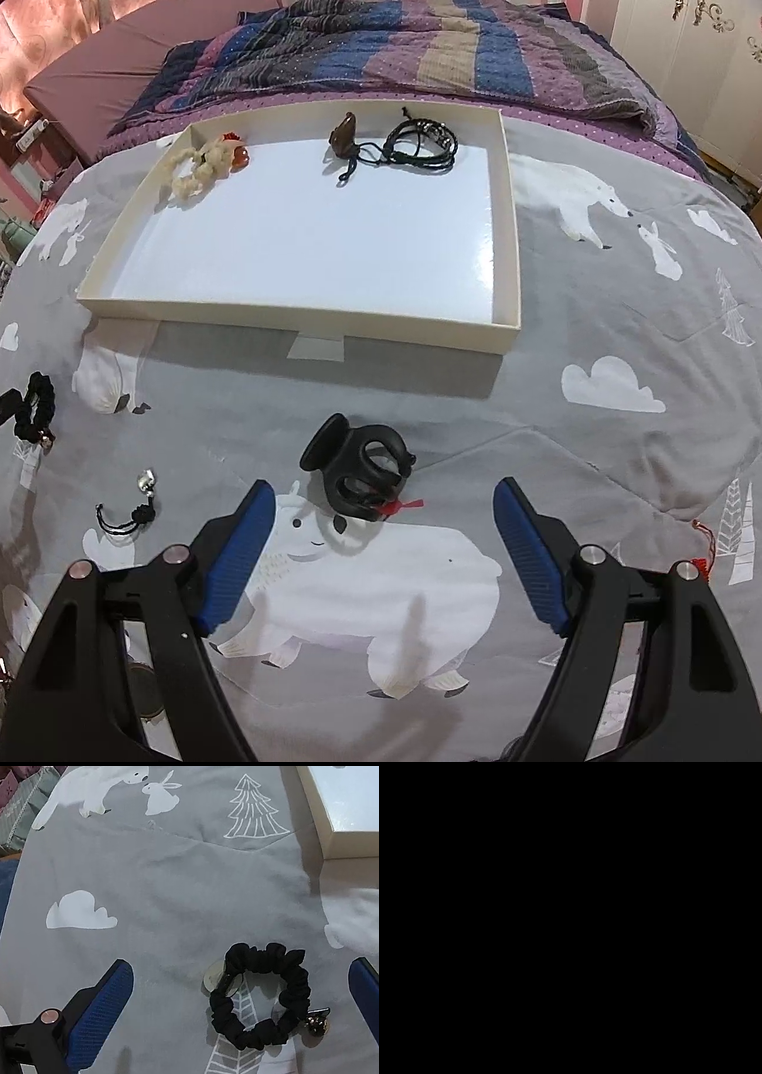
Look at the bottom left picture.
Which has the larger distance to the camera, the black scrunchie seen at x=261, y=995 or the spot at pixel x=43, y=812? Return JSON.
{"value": "spot at pixel x=43, y=812"}

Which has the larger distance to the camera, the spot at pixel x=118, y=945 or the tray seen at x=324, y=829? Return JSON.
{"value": "spot at pixel x=118, y=945"}

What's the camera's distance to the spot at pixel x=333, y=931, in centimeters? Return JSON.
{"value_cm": 15.9}

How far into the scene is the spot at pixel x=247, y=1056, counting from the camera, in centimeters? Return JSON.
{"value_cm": 14.5}

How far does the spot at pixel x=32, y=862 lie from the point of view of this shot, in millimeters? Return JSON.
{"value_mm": 255}

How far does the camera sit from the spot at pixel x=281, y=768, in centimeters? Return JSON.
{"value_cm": 22.3}

